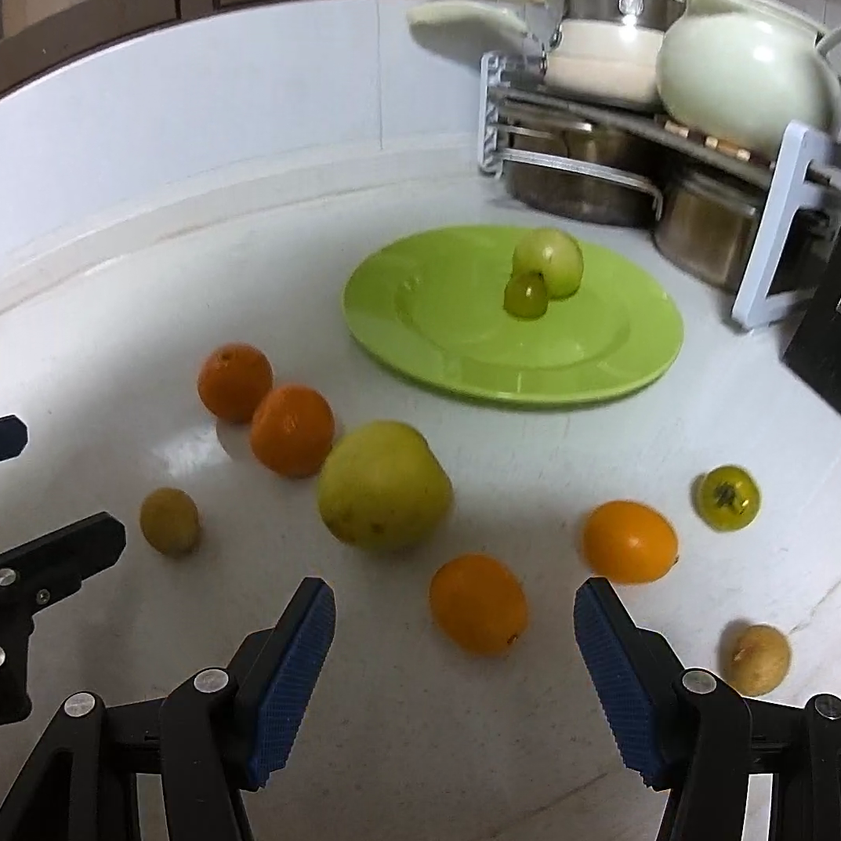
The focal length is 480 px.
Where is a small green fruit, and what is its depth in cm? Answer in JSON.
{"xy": [525, 295], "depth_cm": 28.8}
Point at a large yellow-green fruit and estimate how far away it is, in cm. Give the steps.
Location: (384, 483)
Opposite edges: (345, 434), (415, 546)
Span in the image = √((415 - 345)² + (546 - 434)²) = 132 px
Physical span ≈ 4.8 cm
Depth = focal length × physical span / span in the image = 480 × 4.8 / 132 = 17.5 cm
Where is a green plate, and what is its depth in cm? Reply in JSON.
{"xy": [448, 356], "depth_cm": 26.1}
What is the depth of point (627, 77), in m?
0.322
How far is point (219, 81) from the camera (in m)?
0.348
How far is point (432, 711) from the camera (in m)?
0.149
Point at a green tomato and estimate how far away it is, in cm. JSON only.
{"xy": [729, 497], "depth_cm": 18.4}
